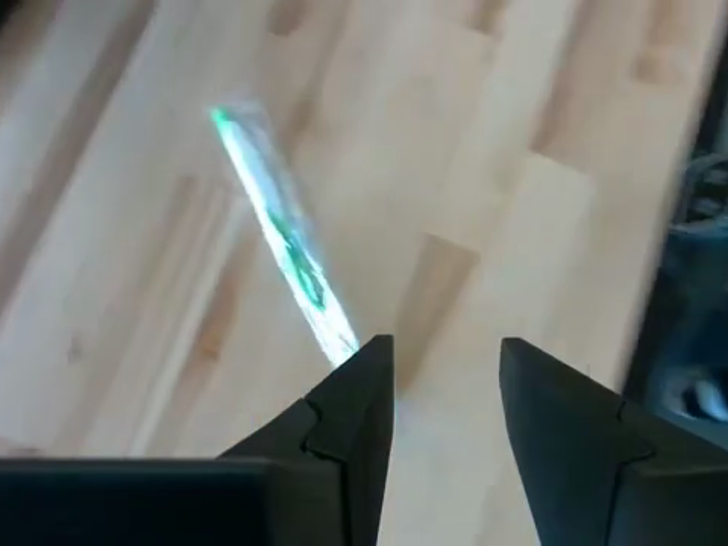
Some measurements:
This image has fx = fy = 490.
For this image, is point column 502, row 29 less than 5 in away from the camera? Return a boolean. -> false
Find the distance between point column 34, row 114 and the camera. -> About 264 mm from the camera.
